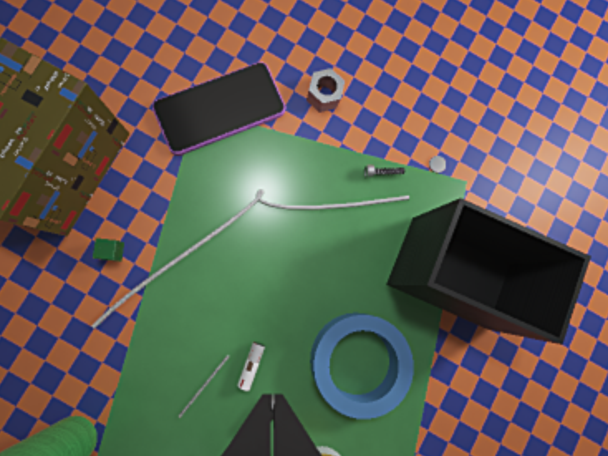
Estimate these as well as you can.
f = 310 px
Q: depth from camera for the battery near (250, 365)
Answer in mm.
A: 316 mm
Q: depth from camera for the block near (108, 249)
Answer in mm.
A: 308 mm
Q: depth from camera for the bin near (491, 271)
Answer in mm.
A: 391 mm
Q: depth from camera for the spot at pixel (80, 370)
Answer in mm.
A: 300 mm
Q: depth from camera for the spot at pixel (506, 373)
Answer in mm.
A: 374 mm
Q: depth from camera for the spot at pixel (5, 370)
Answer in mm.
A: 287 mm
